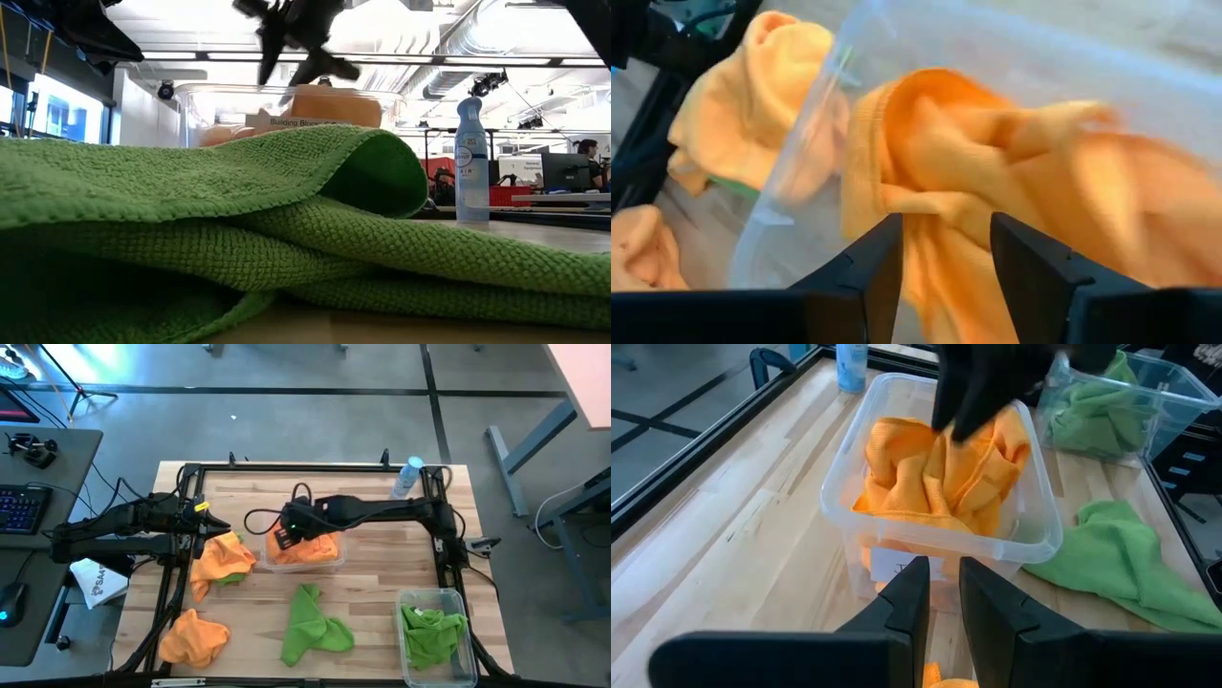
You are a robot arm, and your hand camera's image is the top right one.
Input: What three-part shift, in the hand's frame, reaches the orange cloth located at 1012,172? Answer in a sentence.
Output: From the current fingertip position, the orange cloth located at 1012,172 is reached by moving 1.2 in right, 0.3 in up and 1.4 in forward.
